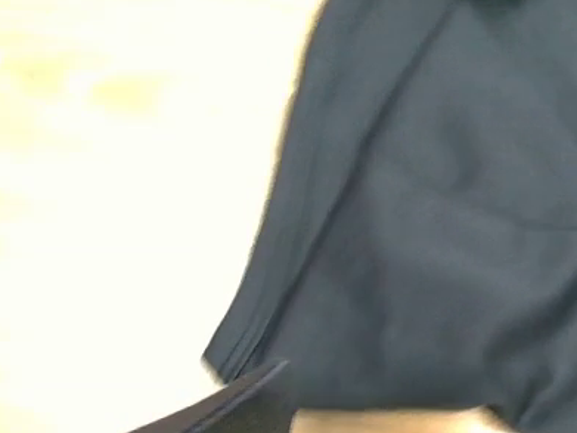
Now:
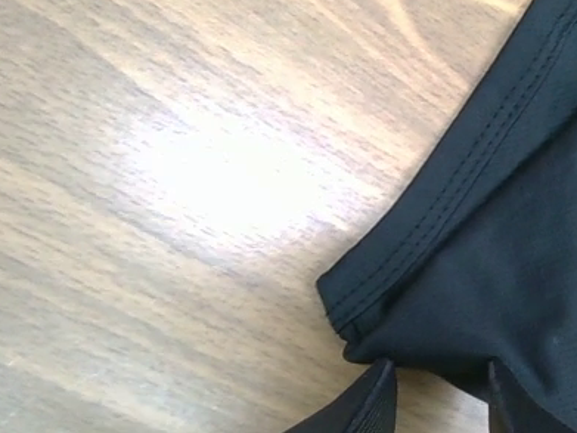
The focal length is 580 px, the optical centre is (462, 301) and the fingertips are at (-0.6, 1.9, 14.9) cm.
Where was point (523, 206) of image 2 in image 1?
[340, 242]
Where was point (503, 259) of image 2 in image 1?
[337, 288]
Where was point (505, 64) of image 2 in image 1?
[294, 146]
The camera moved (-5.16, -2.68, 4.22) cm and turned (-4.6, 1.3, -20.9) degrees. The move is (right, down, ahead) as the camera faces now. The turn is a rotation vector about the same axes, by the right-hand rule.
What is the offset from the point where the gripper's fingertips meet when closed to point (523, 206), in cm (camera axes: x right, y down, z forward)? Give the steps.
Same point in image 1: (340, 242)
Lens distortion: small
Without the rotation = (340, 242) rotated by (4.6, -1.3, 20.9) degrees = (363, 152)
Shift in x = 363 - 523 = -160 px
Pixels from centre = 363 - 462 = -99 px
Depth = (focal length * move right - pixels from centre * move ahead) / shift = (580 * (-5.16) - (-99) * 4.22) / (-160) = (-2992.8 - (-417.78)) / (-160) = -2575.02 / (-160) = 16.1 cm
Right of the camera = (x - centre x) * depth / focal length = (523 - 462) * 16.1 / 580 = 1.7 cm
Down from the camera = (y - centre y) * depth / focal length = (206 - 301) * 16.1 / 580 = -2.6 cm
Offset = (right, down, depth) - fingertips = (1.7, -2.6, 16.1) - (-0.6, 1.9, 14.9) = (2.3, -4.5, 1.2) cm
Between the fingers? no
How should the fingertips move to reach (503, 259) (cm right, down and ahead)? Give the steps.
Same point in image 1: (337, 288)
Lens distortion: small
Without the rotation = (337, 288) rotated by (4.6, -1.3, 20.9) degrees = (344, 195)
Shift in x = 344 - 503 = -159 px
Pixels from centre = 344 - 462 = -118 px
Depth = (focal length * move right - pixels from centre * move ahead) / shift = (580 * (-5.16) - (-118) * 4.22) / (-159) = (-2992.8 - (-497.96)) / (-159) = -2494.84 / (-159) = 15.7 cm
Right of the camera = (x - centre x) * depth / focal length = (503 - 462) * 15.7 / 580 = 1.1 cm
Down from the camera = (y - centre y) * depth / focal length = (259 - 301) * 15.7 / 580 = -1.1 cm
Offset = (right, down, depth) - fingertips = (1.1, -1.1, 15.7) - (-0.6, 1.9, 14.9) = (1.7, -3.0, 0.8) cm
Between the fingers? no
